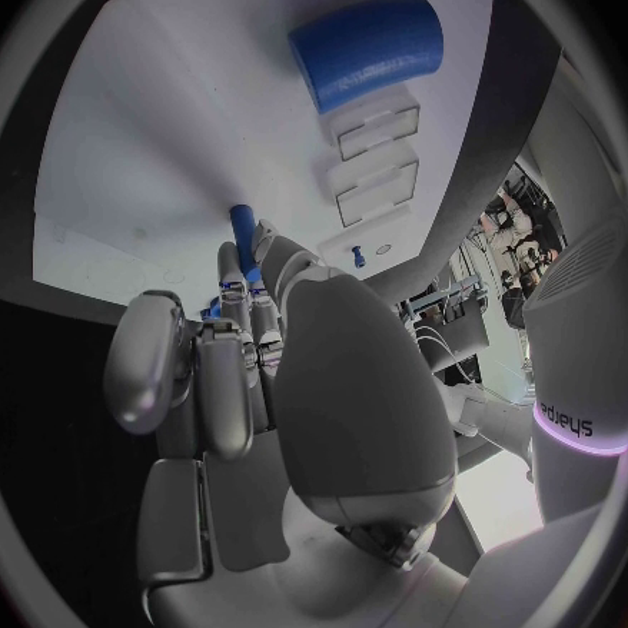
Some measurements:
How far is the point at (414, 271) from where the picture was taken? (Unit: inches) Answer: Relative to the camera, the point at (414, 271) sits at a depth of 16.6 inches.
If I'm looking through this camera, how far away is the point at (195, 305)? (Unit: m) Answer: Seen from the camera, the point at (195, 305) lies at a depth of 0.232 meters.
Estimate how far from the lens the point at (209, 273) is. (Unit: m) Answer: The point at (209, 273) appears at a camera distance of 0.185 meters.
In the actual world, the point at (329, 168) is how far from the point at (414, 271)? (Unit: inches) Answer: The vector from the point at (329, 168) to the point at (414, 271) has a length of 14.7 inches.
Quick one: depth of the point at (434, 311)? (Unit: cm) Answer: From the viewpoint of this photo, the point at (434, 311) is 139.7 centimeters away.
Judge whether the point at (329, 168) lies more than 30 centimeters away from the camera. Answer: no
